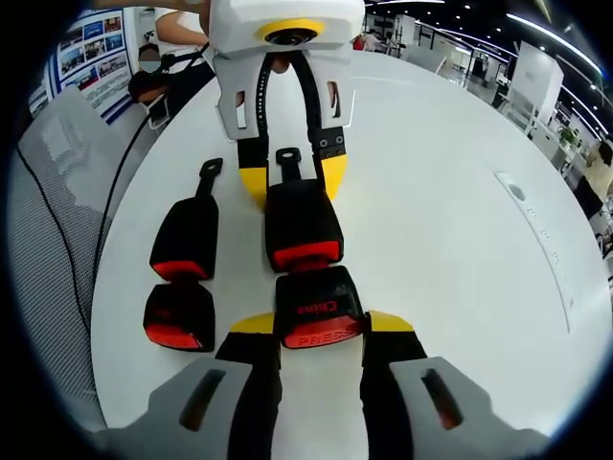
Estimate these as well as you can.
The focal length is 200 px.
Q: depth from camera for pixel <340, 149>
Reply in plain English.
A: Close to 14.6 cm.
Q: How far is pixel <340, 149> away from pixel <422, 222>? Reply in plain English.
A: About 10.3 cm.
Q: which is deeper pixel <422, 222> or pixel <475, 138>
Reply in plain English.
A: Probably pixel <475, 138>.
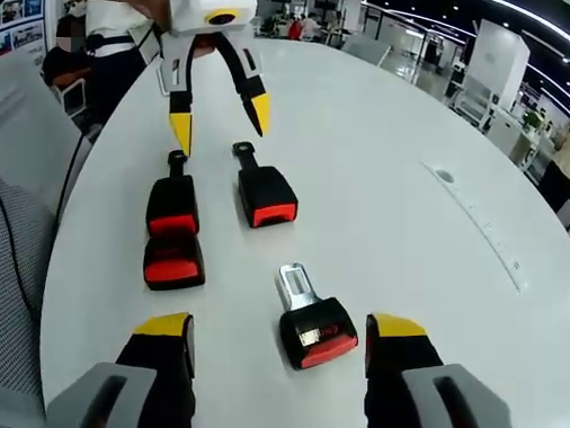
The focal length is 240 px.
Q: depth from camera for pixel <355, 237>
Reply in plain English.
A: Close to 25.5 cm.
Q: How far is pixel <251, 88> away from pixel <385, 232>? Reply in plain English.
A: About 21.8 cm.
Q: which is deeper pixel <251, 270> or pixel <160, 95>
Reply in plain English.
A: Probably pixel <160, 95>.
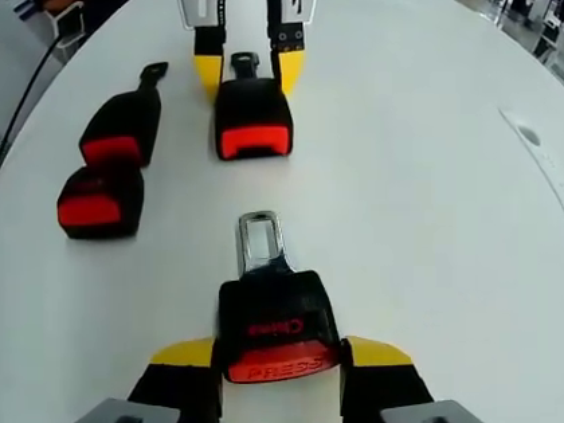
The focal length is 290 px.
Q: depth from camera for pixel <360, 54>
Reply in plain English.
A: Close to 30.4 cm.
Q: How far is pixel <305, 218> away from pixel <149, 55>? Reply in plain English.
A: About 29.3 cm.
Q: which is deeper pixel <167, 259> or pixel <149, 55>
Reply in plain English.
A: Probably pixel <149, 55>.
